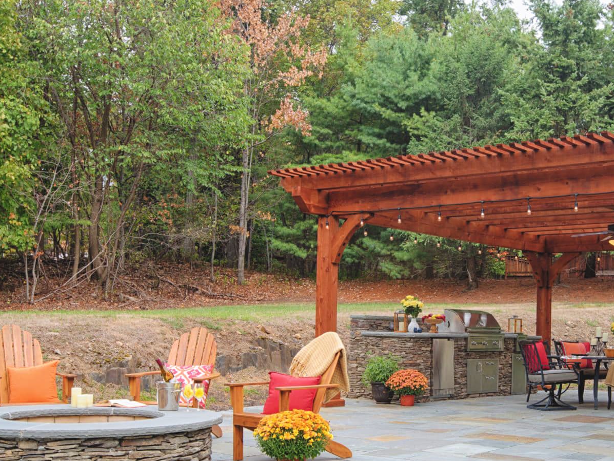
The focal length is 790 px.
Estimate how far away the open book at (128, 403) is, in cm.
555.5
